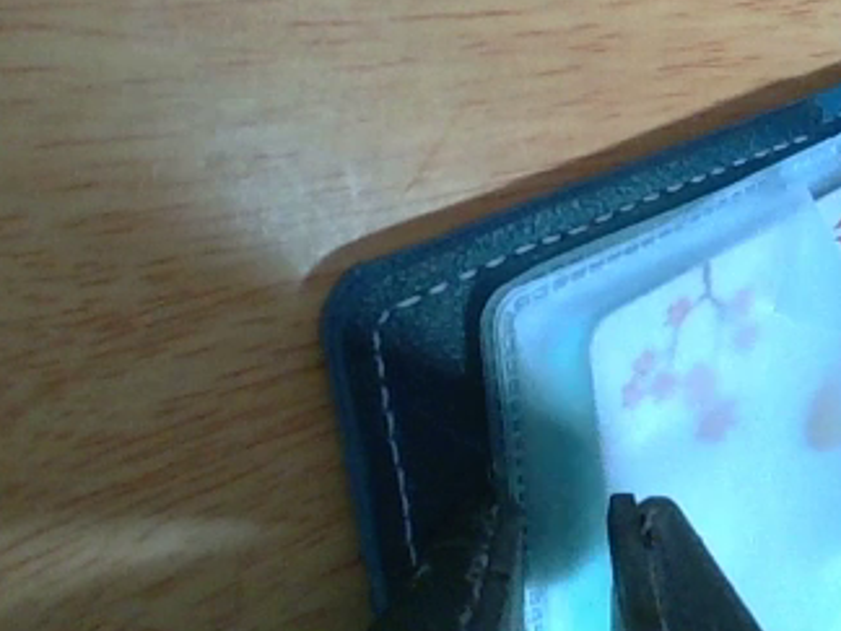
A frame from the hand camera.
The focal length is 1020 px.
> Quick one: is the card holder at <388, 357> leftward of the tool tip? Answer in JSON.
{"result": true}
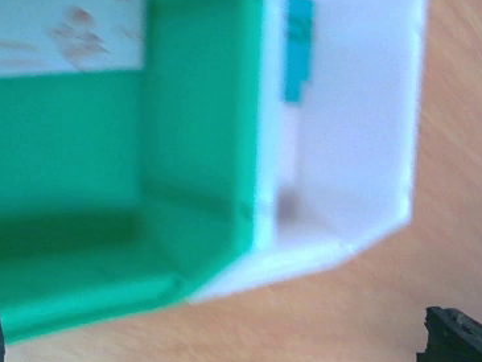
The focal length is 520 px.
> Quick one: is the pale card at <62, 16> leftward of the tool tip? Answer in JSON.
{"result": true}
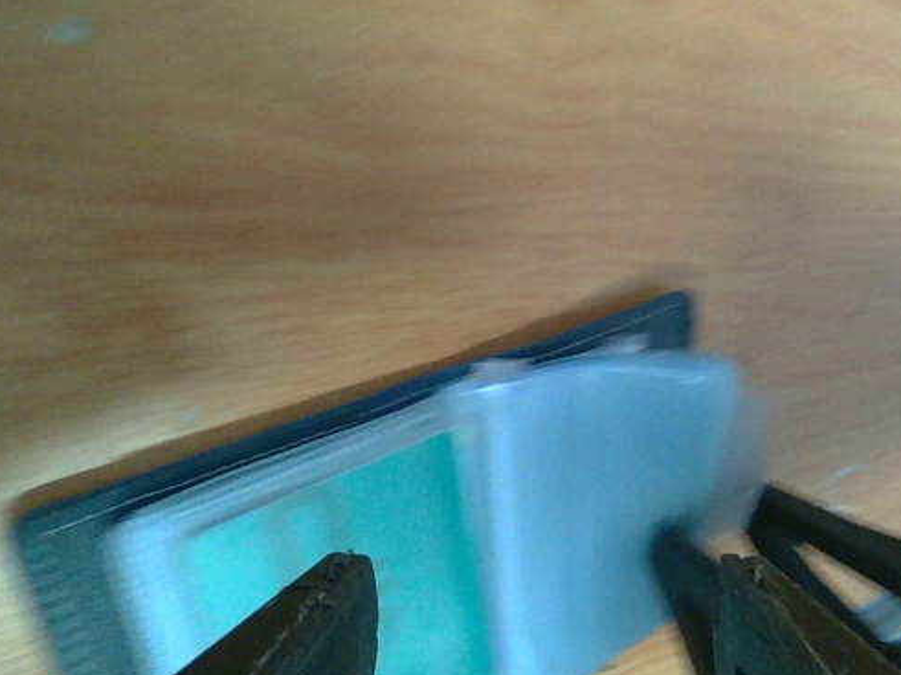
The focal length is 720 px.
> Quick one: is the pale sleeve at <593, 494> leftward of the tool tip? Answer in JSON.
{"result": false}
